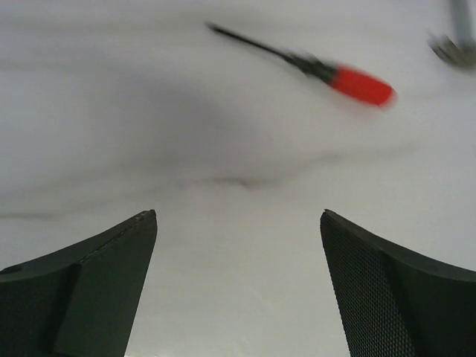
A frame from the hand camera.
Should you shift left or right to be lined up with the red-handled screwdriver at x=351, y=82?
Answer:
Right.
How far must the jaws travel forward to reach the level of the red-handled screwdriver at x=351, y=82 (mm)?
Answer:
Around 133 millimeters.
